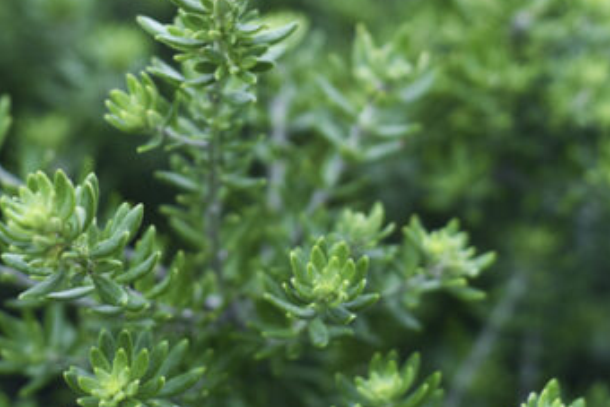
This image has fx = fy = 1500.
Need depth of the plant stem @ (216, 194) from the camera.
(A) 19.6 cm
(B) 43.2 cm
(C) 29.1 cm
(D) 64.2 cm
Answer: (C)
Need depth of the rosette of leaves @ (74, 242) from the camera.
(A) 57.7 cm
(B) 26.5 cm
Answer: (B)
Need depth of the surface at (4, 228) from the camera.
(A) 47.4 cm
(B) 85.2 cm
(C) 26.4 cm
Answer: (C)
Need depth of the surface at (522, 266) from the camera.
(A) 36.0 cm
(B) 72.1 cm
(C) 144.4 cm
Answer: (A)
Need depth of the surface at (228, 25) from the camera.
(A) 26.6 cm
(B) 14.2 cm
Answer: (A)
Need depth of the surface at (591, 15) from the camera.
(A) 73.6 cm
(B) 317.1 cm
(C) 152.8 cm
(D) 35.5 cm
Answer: (D)
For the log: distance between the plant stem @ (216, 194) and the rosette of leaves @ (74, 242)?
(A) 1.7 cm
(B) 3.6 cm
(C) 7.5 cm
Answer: (B)
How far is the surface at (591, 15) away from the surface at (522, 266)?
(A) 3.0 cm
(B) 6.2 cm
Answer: (B)
